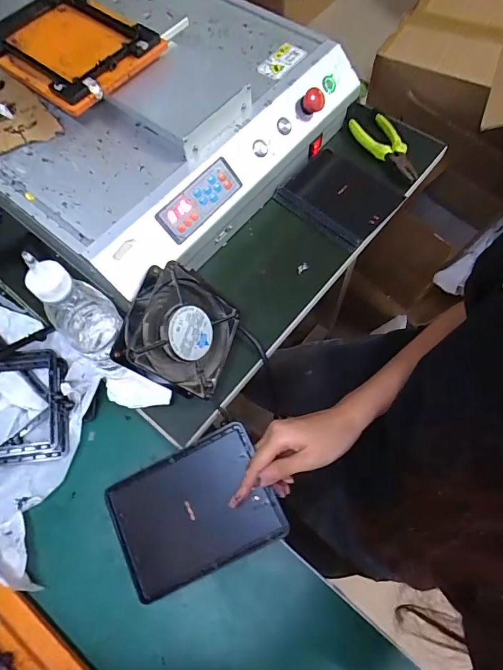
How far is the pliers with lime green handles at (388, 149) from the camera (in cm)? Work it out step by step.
Edge pixels: (351, 118), (414, 181)
True size ≈ 13.6 cm
Size in the image = √((414 − 351)² + (181 − 118)²) = 89 px
Focal length ≈ 400 px
Depth = focal length × true size ÷ size in the image = 400 × 13.6 ÷ 89 = 61.1 cm
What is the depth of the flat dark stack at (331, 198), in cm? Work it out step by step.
Edge pixels: (296, 173), (380, 224)
True size ≈ 14.2 cm
Size in the image = √((380 − 296)² + (224 − 173)²) = 98 px
Depth = focal length × true size ÷ size in the image = 400 × 14.2 ÷ 98 = 58.0 cm
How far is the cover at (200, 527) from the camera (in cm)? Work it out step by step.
Edge pixels: (127, 564), (273, 491)
True size ≈ 16.7 cm
Size in the image = √((273 − 127)² + (564 − 491)²) = 163 px
Depth = focal length × true size ÷ size in the image = 400 × 16.7 ÷ 163 = 41.0 cm
